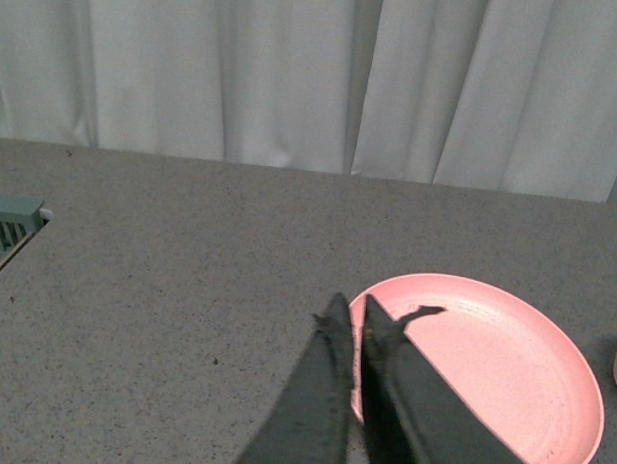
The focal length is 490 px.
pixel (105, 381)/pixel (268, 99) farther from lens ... pixel (268, 99)
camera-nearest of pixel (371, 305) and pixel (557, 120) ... pixel (371, 305)
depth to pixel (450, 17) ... 0.62 meters
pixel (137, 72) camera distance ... 0.70 meters
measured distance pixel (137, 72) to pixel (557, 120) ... 0.61 meters
